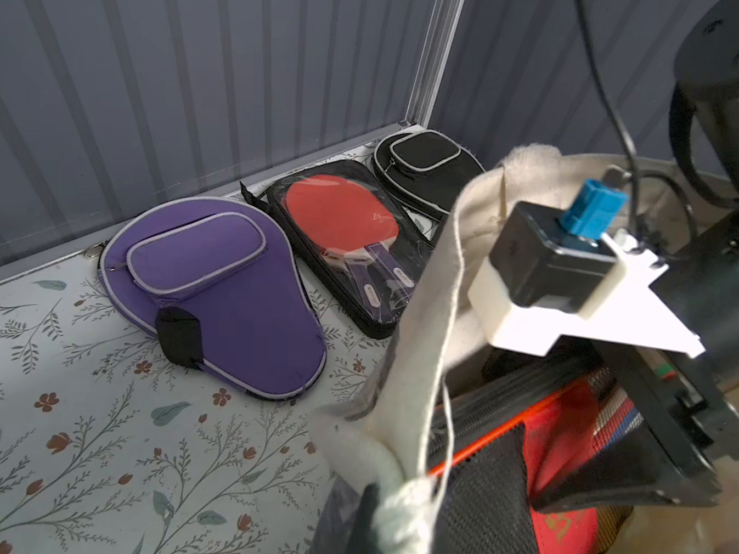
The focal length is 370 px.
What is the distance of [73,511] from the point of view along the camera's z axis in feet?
0.975

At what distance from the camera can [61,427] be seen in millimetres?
333

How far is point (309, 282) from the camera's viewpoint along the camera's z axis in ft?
1.553

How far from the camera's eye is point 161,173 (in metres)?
0.495

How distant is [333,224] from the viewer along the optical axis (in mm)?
505

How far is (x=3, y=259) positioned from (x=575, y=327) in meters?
0.561

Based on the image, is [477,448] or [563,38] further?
[563,38]

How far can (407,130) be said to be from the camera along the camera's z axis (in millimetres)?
738

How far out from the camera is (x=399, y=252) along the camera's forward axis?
49.9 centimetres

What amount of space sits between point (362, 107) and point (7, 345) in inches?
22.67

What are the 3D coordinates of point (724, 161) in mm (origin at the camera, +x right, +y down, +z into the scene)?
(133, -40, 130)

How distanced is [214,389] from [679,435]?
14.56 inches

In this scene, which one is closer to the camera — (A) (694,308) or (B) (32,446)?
(A) (694,308)

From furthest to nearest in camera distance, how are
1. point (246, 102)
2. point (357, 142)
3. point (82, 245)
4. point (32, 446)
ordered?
point (357, 142) → point (246, 102) → point (82, 245) → point (32, 446)

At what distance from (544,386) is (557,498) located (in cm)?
5.1

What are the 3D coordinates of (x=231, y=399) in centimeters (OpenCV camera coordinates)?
(-13.6, 11.5, 37.3)

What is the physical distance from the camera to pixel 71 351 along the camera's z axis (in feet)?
1.228

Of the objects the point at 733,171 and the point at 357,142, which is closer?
the point at 733,171

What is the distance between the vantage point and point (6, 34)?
0.331 meters

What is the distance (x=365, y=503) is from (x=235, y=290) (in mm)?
383

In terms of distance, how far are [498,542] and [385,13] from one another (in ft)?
2.161

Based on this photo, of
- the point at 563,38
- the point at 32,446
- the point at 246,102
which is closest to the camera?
the point at 32,446

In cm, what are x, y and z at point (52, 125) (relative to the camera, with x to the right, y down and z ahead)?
(-30.7, -13.7, 38.9)
